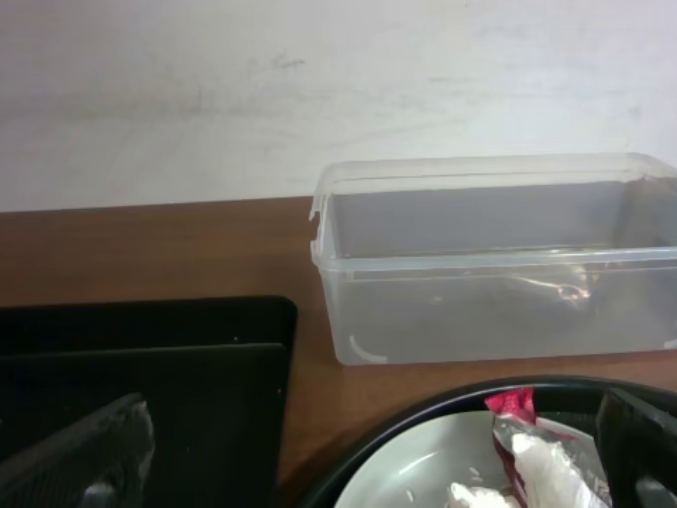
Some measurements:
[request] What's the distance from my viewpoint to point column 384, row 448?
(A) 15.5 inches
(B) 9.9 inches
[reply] (B) 9.9 inches
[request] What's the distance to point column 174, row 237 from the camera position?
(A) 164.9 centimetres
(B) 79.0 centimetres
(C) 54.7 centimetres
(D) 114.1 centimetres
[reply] (C) 54.7 centimetres
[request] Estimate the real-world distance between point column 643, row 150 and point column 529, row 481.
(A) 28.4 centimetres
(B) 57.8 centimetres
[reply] (B) 57.8 centimetres
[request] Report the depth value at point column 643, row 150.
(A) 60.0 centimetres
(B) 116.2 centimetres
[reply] (A) 60.0 centimetres
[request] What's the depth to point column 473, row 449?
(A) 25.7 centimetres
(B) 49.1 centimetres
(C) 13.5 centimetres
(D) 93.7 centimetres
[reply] (A) 25.7 centimetres
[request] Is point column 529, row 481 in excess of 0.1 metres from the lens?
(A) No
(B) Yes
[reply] (B) Yes
